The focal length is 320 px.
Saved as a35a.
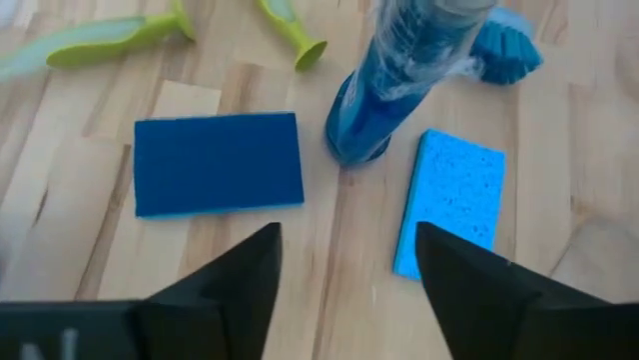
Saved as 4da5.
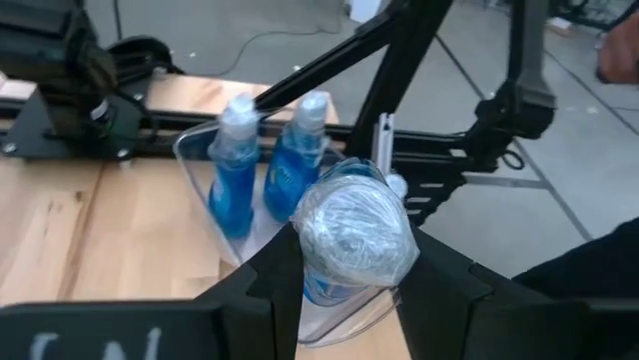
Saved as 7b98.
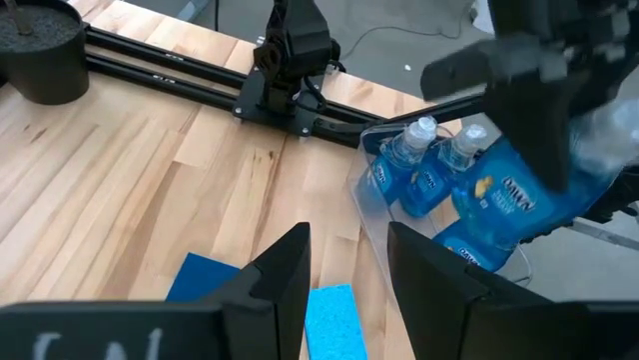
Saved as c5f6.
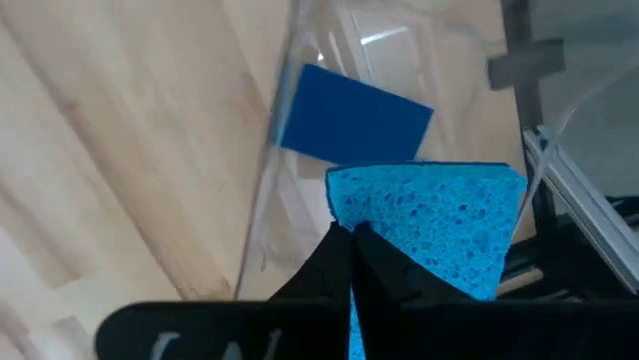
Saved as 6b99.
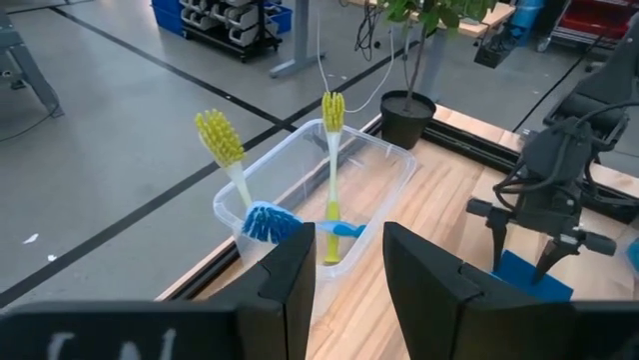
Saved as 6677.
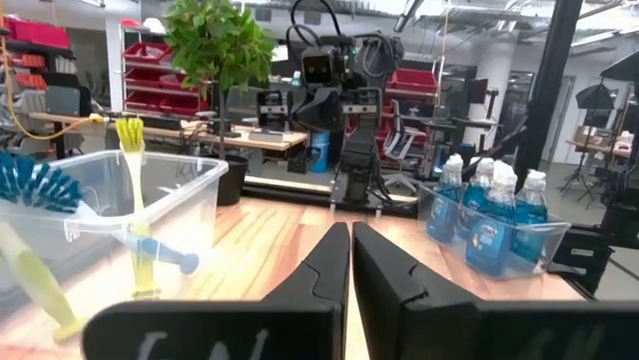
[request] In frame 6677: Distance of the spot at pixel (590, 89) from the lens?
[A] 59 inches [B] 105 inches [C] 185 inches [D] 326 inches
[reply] C
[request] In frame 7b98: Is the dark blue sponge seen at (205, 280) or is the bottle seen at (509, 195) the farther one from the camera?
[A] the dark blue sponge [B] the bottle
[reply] A
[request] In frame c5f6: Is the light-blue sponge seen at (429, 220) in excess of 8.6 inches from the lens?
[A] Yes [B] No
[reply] B
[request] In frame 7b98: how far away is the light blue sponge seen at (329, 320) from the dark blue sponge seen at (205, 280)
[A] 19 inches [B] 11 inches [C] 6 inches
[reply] C
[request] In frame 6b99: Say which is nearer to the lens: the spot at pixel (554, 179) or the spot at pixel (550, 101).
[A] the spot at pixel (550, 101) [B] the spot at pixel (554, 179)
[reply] B
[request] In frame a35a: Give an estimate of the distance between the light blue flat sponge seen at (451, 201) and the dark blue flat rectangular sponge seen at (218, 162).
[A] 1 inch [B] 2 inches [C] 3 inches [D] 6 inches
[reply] D
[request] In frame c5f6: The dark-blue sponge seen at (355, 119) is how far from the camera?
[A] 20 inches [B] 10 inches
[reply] B
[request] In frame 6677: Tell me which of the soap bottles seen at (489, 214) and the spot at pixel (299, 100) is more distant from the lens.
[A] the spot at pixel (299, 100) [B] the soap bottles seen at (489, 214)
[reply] B
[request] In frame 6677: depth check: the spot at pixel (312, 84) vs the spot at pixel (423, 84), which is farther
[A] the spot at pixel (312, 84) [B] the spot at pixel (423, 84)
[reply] B
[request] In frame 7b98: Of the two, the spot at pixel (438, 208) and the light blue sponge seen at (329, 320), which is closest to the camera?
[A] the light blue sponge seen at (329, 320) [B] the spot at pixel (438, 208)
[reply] A
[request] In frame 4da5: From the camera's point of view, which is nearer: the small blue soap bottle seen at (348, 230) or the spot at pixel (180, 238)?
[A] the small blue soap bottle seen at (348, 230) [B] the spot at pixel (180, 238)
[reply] A
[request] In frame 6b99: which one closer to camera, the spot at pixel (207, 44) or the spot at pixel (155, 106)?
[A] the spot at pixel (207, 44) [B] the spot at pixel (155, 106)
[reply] B
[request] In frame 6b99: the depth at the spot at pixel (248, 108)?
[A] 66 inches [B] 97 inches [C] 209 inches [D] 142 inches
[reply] B
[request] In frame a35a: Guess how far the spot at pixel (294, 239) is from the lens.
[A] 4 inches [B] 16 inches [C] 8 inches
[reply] C
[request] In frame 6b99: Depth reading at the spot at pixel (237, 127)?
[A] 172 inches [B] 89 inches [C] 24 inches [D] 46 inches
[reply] B
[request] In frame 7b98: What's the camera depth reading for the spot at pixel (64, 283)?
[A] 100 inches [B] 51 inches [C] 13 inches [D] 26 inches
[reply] C
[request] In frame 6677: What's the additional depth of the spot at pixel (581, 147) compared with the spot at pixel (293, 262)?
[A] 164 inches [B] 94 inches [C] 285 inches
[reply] A
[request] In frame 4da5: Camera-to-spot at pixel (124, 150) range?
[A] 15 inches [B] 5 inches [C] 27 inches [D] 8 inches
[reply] A
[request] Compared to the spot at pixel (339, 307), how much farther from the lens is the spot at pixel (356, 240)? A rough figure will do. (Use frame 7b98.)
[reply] 3 inches
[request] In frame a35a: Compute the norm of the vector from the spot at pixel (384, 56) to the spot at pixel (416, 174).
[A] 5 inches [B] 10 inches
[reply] A
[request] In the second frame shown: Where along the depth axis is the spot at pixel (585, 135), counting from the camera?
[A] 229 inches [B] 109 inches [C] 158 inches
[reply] B
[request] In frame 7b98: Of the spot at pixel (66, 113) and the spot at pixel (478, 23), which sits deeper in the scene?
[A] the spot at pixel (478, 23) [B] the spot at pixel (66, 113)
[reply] A
